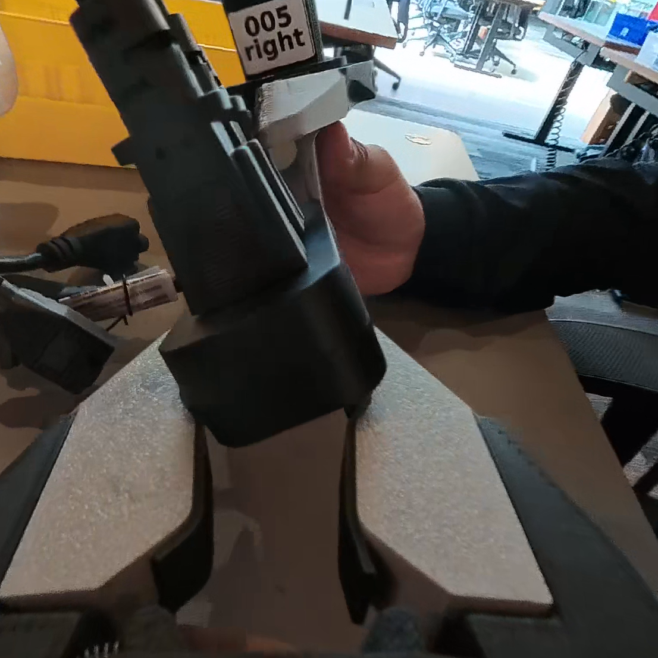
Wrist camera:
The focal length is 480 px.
Query: For this image, determine the depth of pixel (247, 204). Give it in cm. Roughly is fine. Digits only.
Result: 9
Query: I want to know how far the black power strip @ (275, 348) is from the camera. Give it in cm. Roughly is fine. Digits only.
Result: 9
Query: What is the distance between the camera and pixel (419, 155) (cm)? Roughly is fine. Digits only.
Result: 61
Query: If you measured straight from the yellow bin @ (53, 88) to the black power strip @ (275, 348) with a ruler, what would you get (cm)? Roughly is fine. Digits only.
Result: 37
